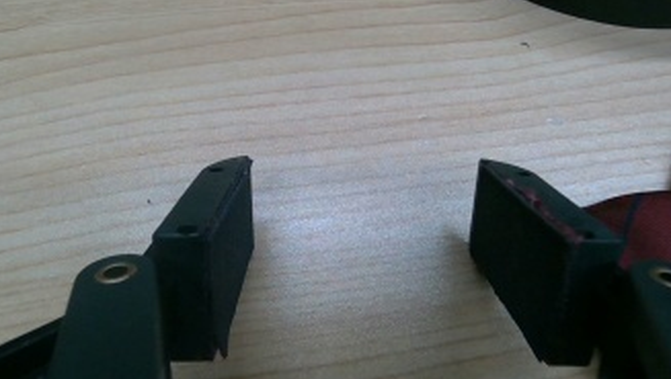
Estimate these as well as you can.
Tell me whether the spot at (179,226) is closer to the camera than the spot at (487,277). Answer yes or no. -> Yes.
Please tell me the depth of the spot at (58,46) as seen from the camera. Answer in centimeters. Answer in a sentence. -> Along the camera's viewing axis, the spot at (58,46) is 14 cm out.
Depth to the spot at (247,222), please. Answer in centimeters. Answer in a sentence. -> The camera sees the spot at (247,222) at a depth of 9 cm.
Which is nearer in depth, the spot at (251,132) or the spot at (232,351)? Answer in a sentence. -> In the comparison between the spot at (251,132) and the spot at (232,351), the closer to the camera is the spot at (232,351).
